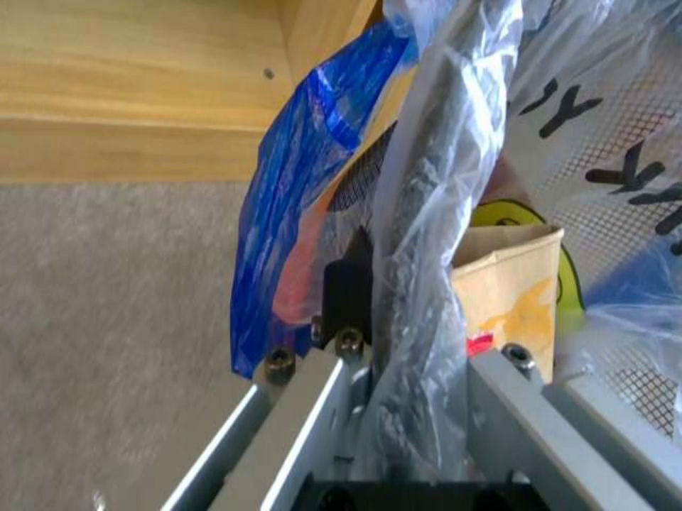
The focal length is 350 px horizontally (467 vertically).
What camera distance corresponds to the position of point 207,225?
44.4 cm

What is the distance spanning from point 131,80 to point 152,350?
21.6 centimetres

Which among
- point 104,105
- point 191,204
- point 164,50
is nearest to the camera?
point 104,105

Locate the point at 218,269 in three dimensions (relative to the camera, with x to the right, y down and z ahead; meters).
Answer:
(-0.153, 0.013, 0.434)

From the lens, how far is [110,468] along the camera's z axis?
0.33 metres

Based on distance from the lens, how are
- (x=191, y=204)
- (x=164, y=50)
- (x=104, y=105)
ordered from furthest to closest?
(x=191, y=204) → (x=164, y=50) → (x=104, y=105)

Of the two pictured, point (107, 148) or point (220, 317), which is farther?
point (220, 317)

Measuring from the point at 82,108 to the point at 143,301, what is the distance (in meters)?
0.16

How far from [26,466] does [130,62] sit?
0.31 meters

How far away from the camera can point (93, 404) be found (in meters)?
0.34

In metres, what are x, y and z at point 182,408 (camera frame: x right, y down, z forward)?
(-0.170, 0.124, 0.373)

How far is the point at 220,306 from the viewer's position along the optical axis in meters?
0.42

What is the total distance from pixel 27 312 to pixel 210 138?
0.724 feet

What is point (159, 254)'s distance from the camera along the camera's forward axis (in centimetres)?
40.8

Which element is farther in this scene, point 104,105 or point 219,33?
point 219,33

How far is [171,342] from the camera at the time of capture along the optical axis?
38.7 centimetres

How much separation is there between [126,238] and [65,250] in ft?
0.19

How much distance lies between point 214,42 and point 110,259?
227mm

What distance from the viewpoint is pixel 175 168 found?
0.42 meters

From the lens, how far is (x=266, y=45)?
0.46m

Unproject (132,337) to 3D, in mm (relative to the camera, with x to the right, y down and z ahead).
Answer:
(-223, 66, 370)

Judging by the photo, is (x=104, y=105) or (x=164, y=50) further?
(x=164, y=50)

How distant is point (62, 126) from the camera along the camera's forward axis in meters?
0.32
